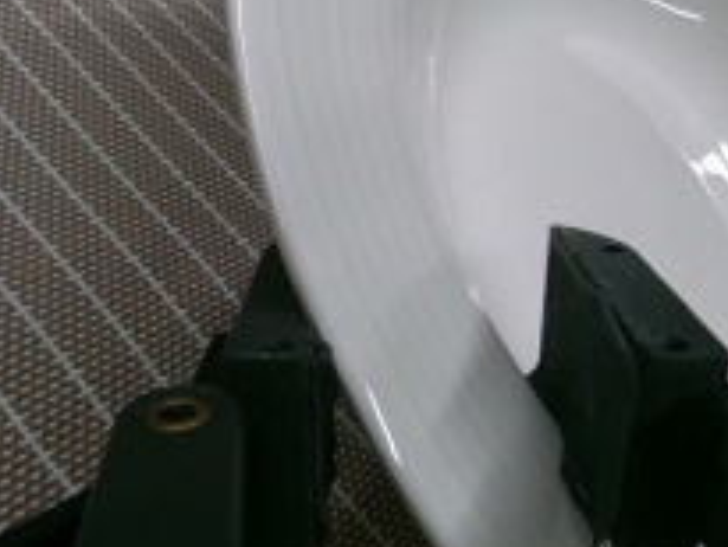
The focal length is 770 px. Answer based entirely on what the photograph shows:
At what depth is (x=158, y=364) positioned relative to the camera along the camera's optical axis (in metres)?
0.148

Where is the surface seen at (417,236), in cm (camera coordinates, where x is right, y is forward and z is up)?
(0.7, 10.0, 0.5)

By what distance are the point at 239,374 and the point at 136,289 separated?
8.6 centimetres

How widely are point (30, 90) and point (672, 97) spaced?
160mm

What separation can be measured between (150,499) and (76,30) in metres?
0.162

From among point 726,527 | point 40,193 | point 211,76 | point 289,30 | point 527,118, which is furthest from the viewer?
point 211,76

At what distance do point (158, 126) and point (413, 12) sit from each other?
0.070 meters

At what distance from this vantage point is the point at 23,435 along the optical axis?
12.9 centimetres

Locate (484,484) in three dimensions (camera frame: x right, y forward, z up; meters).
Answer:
(0.013, 0.086, -0.023)

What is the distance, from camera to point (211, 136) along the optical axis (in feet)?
0.628

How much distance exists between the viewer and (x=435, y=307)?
3.77 inches

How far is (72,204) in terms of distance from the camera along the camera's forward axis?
0.527 ft

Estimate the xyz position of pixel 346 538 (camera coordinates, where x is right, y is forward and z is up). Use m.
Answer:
(-0.003, 0.145, -0.049)

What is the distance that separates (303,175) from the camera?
3.63 inches

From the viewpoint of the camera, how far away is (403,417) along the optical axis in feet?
0.283

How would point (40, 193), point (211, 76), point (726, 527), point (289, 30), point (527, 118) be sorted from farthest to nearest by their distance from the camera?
point (211, 76), point (527, 118), point (40, 193), point (289, 30), point (726, 527)

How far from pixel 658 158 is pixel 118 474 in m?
0.171

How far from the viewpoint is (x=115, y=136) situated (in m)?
0.177

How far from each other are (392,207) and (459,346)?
0.065 ft

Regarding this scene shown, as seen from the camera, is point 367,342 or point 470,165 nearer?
point 367,342

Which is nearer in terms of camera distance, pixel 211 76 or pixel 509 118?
pixel 509 118

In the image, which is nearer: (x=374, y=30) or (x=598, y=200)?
(x=374, y=30)

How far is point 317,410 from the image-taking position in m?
0.078
